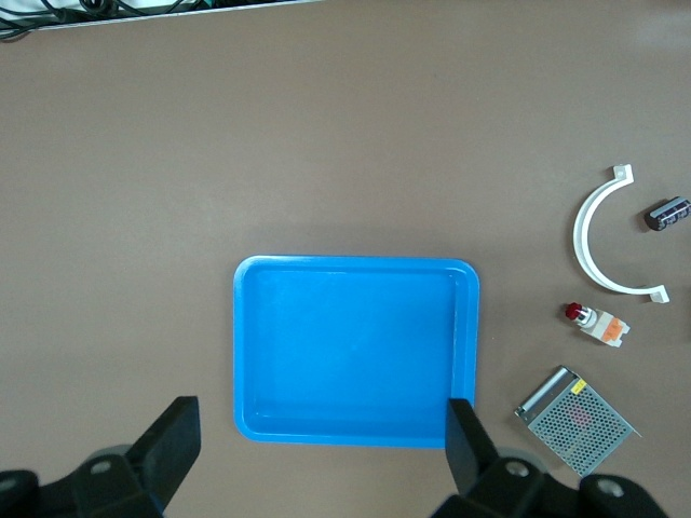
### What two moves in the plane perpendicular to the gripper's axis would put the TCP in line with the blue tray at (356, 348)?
right by 21 mm; down by 98 mm

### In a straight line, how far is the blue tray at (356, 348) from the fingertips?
445 mm

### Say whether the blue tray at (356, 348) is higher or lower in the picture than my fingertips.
higher

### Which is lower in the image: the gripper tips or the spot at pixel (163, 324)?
the gripper tips

